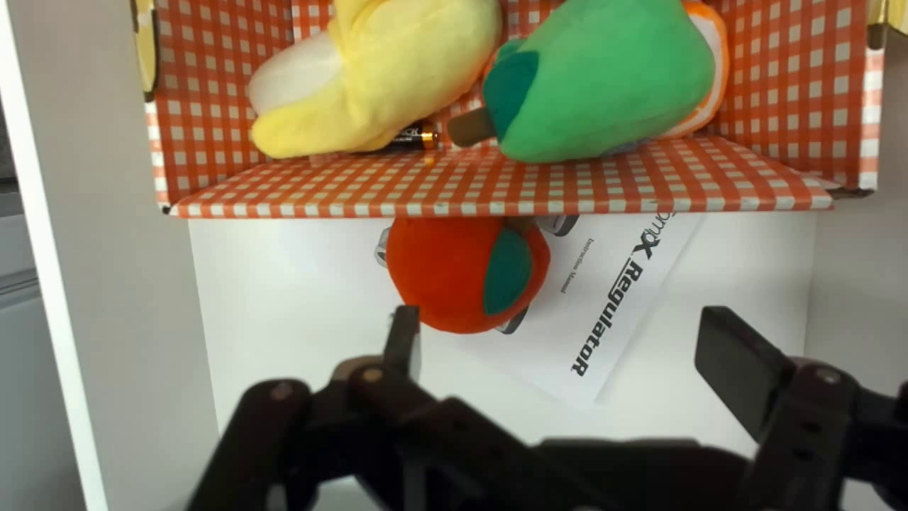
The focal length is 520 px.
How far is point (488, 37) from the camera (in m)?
0.241
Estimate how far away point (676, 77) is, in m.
0.167
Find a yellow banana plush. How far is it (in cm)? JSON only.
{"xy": [411, 64], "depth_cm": 22.7}
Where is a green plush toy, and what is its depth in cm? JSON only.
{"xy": [611, 79], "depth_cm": 17.0}
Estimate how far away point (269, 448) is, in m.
0.092
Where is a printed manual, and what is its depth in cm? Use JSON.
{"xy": [611, 311], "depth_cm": 29.5}
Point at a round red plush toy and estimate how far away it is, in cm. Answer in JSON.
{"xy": [455, 277], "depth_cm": 23.0}
